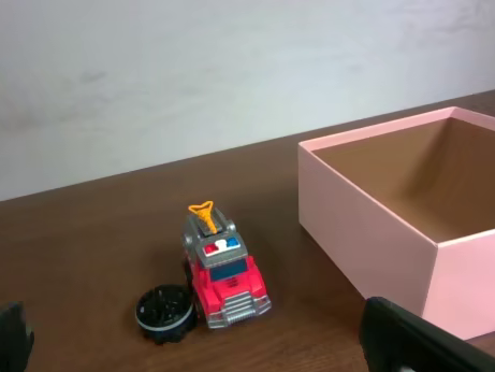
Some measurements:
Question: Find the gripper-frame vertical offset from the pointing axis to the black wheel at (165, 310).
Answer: down: 153 millimetres

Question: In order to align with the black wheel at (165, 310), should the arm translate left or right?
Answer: left

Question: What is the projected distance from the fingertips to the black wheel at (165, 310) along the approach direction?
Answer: ~159 millimetres

